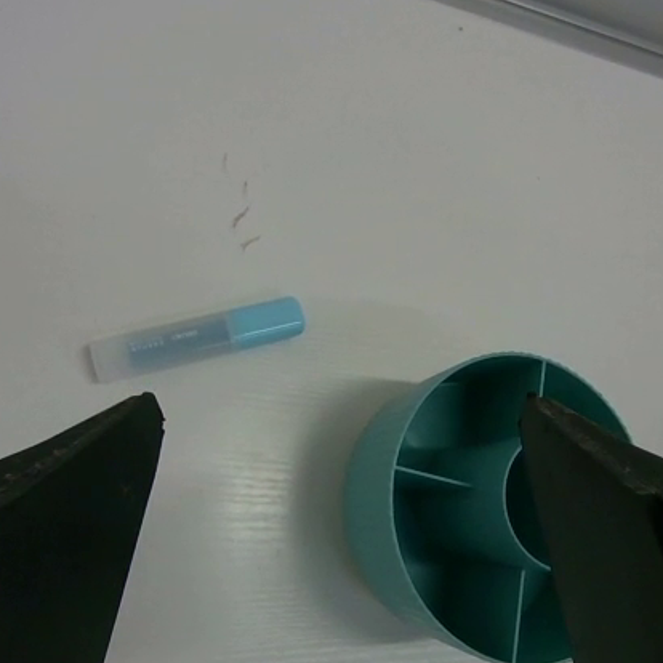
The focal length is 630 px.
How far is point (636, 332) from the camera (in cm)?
48.0
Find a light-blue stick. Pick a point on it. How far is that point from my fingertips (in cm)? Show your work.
Where the fingertips would meet: at (337, 410), depth ≈ 14.9 cm
Light-blue stick: at (196, 337), depth ≈ 34.7 cm
Forward = object depth − fingertip depth = 34.7 − 14.9 = 19.8 cm
Right of the fingertips ≈ -8.7 cm
Down from the fingertips ≈ -1.6 cm
Distance = √(forward² + right² + down²) = √(19.8² + (-8.7)² + (-1.6)²) = 21.7 cm
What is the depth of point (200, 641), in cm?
32.0
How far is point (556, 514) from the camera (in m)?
0.123
